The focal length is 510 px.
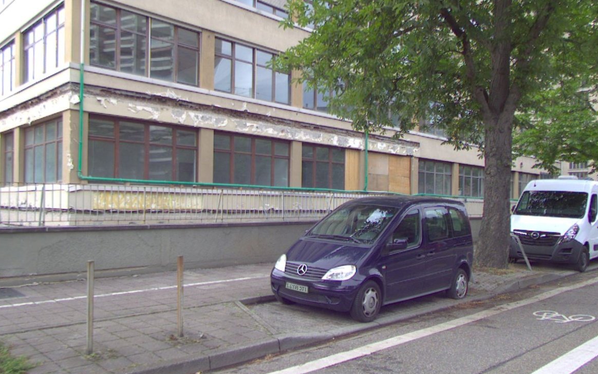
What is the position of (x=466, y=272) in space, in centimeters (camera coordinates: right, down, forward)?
(301, 149, 952)

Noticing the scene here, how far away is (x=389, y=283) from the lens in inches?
302

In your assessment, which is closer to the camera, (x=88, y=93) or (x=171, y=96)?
(x=88, y=93)

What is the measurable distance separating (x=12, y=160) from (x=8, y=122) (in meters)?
1.69

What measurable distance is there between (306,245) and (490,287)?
4555 mm

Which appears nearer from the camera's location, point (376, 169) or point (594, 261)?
point (594, 261)

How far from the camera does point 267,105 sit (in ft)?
81.8

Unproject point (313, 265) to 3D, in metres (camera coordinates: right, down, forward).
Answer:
(0.20, 1.08, 7.39)

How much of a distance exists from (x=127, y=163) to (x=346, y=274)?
2109 centimetres

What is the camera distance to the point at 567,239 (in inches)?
541

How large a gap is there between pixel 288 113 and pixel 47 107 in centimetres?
1151

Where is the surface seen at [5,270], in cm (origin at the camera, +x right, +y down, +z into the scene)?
(-485, 133, 800)

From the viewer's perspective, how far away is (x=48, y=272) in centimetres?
853

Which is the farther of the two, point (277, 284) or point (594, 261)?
point (594, 261)

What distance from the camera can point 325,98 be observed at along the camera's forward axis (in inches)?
569

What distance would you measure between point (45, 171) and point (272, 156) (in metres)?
10.8

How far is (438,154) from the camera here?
1461 inches

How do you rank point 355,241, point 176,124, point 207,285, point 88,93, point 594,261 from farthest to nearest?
point 176,124
point 88,93
point 594,261
point 207,285
point 355,241

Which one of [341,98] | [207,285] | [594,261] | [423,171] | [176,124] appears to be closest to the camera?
[207,285]

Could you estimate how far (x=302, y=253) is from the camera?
7.75 metres

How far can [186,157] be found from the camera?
29.2 m

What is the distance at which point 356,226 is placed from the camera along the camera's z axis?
943 cm

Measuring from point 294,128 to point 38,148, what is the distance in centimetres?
1236
